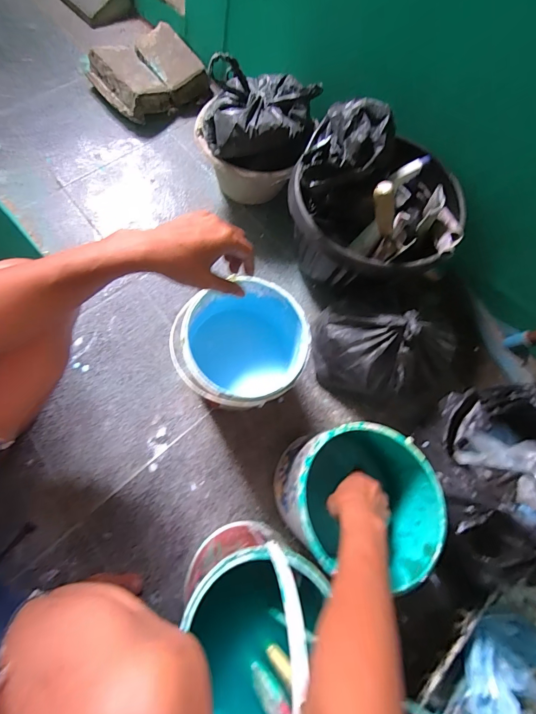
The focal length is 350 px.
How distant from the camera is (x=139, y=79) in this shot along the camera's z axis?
2.339 feet

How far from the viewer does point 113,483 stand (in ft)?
1.953

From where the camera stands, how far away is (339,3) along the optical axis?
866mm

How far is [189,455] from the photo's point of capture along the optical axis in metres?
0.628

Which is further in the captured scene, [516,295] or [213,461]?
[516,295]

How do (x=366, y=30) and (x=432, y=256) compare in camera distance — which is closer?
(x=432, y=256)

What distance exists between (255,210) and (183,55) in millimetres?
456

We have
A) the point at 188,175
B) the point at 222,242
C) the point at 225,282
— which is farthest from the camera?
the point at 188,175

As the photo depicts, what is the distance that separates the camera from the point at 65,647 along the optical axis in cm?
27.4

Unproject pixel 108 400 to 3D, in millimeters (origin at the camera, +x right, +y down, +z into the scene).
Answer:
(-293, 69, 618)

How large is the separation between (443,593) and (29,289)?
2.410 ft

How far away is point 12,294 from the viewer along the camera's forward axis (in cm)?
26.7

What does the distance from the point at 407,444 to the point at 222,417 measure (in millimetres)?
298

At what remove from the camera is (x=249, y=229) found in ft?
2.471

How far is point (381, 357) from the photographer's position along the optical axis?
23.20 inches

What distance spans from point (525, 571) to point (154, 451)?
50.1 centimetres

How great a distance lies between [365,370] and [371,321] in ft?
0.266

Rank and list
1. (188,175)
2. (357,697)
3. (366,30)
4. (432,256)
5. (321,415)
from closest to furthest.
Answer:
(357,697)
(432,256)
(321,415)
(188,175)
(366,30)

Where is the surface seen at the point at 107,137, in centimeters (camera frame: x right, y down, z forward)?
(-41.3, -56.8, 74.9)

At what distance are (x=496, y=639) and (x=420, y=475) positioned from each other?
0.874ft

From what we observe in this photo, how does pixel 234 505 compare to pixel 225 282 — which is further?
pixel 234 505

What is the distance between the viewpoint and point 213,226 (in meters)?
0.324

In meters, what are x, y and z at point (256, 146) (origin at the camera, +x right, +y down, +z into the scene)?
(-0.023, -0.391, 0.572)
